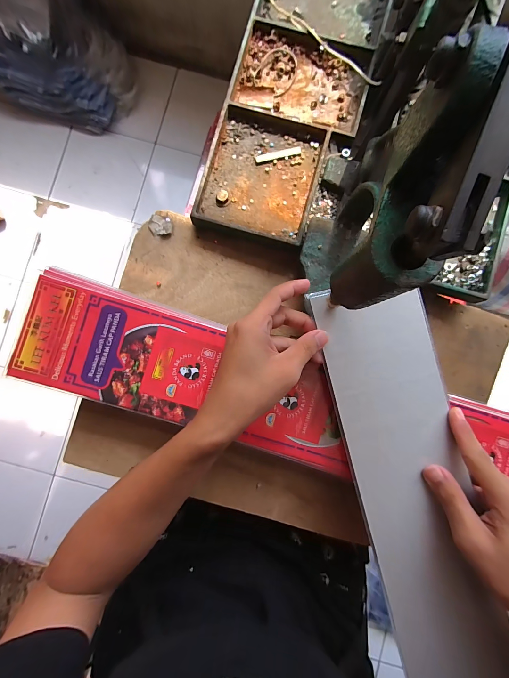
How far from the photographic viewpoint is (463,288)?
323 mm

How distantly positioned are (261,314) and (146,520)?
0.712ft

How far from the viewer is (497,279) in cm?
89.8

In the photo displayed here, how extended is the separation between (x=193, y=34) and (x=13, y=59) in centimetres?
67.4

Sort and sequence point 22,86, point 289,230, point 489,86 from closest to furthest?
point 489,86 < point 289,230 < point 22,86

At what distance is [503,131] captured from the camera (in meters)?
0.101

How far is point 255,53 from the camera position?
348 millimetres

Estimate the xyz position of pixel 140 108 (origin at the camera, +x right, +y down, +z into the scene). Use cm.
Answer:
(-46.6, -93.9, 116.0)

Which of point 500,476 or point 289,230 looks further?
point 289,230

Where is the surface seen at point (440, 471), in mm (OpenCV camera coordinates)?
(176, 125, 269)

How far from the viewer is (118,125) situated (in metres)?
1.143

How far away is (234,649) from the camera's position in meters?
0.279

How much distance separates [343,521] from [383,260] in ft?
1.079

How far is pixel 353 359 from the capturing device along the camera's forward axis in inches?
11.08

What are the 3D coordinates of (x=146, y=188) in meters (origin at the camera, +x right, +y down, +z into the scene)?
(-0.432, -0.604, 1.142)

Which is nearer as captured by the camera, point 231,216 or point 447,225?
point 447,225

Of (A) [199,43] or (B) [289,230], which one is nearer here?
(B) [289,230]

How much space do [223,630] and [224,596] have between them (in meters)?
0.037

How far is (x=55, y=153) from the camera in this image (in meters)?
1.329

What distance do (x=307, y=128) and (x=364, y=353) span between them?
27.2cm

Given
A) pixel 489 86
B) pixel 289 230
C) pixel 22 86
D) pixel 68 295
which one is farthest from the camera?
pixel 22 86

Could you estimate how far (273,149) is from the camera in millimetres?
345

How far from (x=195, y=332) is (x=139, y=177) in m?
1.123
